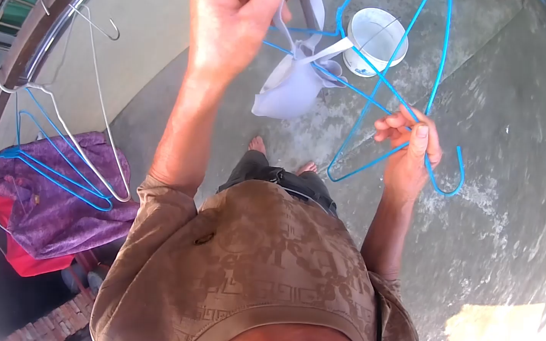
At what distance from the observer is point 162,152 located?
267mm

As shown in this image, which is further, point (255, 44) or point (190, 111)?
point (190, 111)

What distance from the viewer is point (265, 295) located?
0.17 meters

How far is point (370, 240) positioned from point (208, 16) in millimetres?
388

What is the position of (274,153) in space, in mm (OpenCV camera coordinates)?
(9, -99, 1367)

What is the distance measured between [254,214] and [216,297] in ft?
0.47

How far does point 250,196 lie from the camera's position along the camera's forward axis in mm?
364

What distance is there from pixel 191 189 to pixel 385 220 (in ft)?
0.98

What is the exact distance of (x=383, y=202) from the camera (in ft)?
1.10

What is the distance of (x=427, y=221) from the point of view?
1.32 m

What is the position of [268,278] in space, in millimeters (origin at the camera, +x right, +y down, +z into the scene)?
(-3, 93, 187)

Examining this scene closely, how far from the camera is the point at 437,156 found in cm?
24.8

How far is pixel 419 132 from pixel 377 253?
21.3 cm

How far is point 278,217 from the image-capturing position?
293mm

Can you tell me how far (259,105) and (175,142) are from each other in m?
0.20

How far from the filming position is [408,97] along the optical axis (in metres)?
1.16

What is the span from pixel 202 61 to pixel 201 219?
213 mm

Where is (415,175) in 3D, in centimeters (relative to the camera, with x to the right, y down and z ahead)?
(18.4, 0.8, 26.3)

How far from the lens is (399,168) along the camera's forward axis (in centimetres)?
27.1
